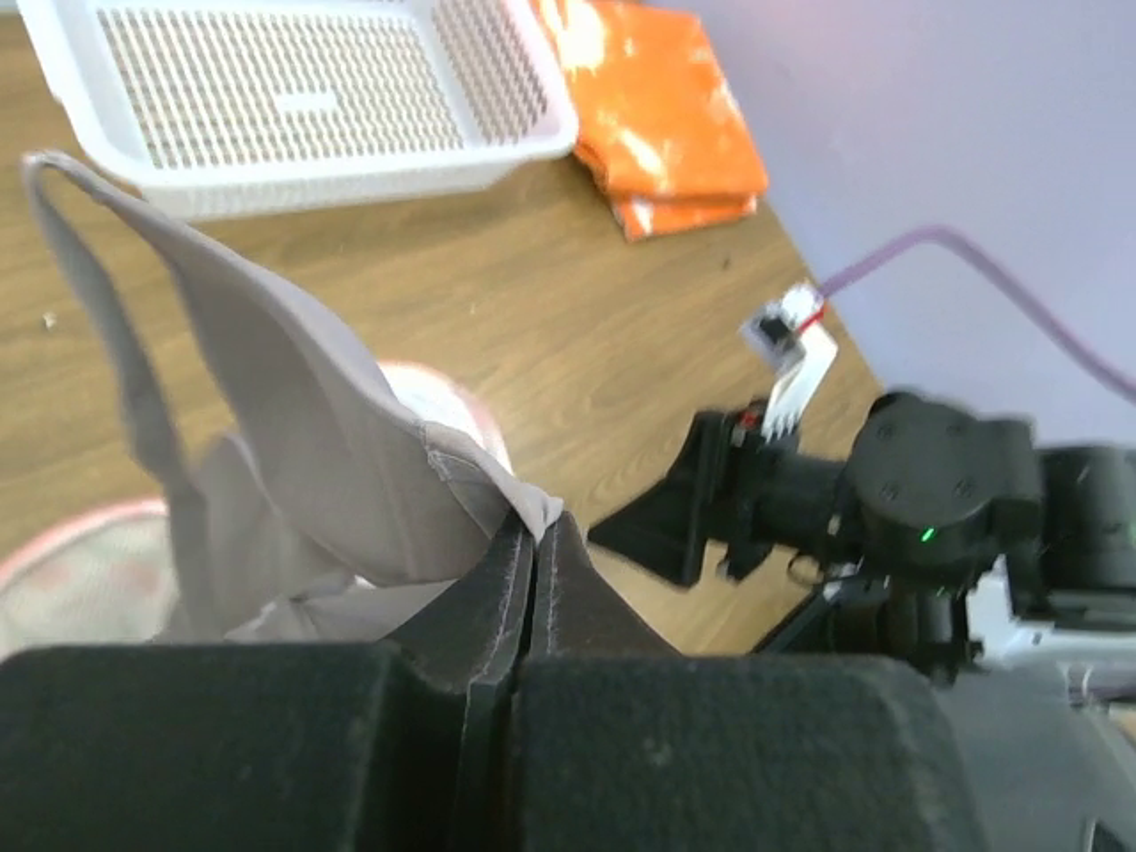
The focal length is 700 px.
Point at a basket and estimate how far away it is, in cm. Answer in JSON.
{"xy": [235, 107], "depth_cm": 53.8}
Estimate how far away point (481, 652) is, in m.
0.074
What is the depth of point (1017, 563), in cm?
30.4
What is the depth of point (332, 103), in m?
0.579
